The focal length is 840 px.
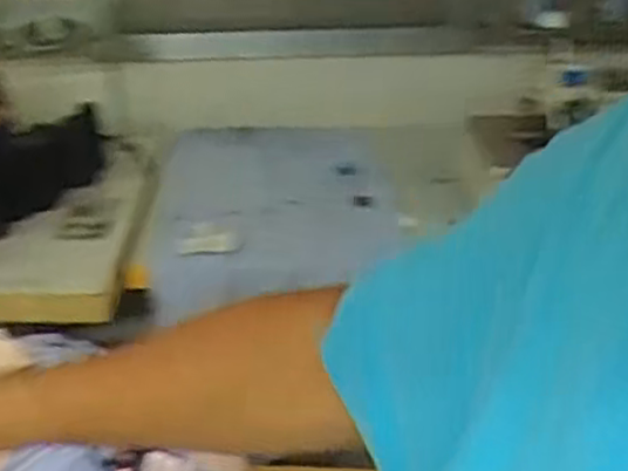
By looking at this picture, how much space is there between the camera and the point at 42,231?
121.1cm

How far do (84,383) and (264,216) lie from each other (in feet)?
2.86

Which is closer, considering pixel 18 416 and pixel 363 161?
pixel 18 416

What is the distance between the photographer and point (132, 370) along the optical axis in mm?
385

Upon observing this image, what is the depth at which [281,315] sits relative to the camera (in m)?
0.39

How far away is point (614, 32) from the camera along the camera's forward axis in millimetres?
1399

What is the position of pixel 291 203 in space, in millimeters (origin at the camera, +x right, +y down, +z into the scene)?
(-38, -48, 1272)

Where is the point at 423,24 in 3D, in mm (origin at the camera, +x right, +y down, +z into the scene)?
(200, -394, 1617)

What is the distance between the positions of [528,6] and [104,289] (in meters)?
1.02

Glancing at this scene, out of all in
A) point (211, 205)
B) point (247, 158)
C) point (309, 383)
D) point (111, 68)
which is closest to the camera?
point (309, 383)

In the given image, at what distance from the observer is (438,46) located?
1.68m

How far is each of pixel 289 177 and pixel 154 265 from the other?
271 millimetres

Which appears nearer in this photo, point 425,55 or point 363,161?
point 363,161

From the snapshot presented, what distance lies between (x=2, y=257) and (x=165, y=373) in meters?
0.85

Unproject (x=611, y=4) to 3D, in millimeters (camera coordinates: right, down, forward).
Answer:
(461, -361, 1386)

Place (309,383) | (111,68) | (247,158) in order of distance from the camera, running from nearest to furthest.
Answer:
(309,383) < (247,158) < (111,68)

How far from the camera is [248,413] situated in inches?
15.24

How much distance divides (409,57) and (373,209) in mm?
517

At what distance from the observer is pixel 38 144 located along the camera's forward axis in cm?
129.5

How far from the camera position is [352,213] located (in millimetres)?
1266

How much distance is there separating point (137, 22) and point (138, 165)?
1.734 ft

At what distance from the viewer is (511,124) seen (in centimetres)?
126.5
